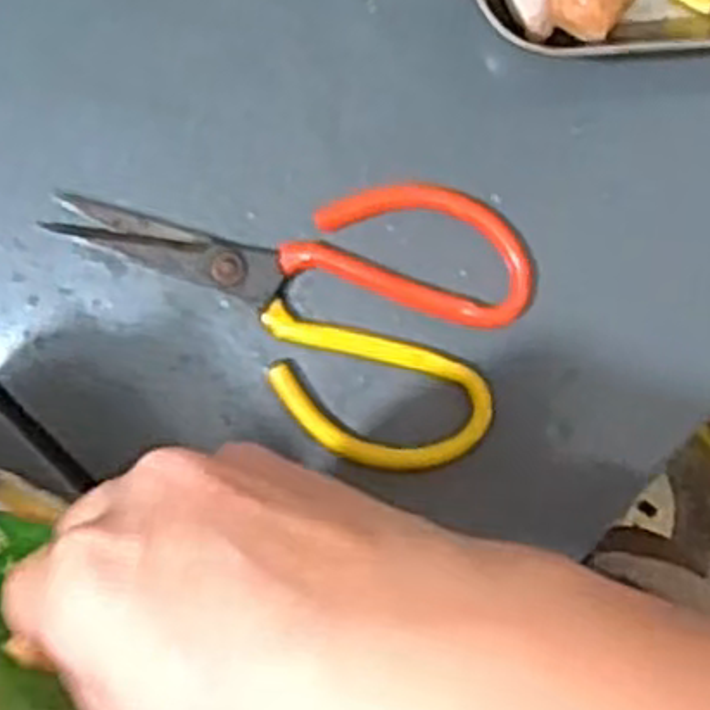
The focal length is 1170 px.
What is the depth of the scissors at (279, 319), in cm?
43.3
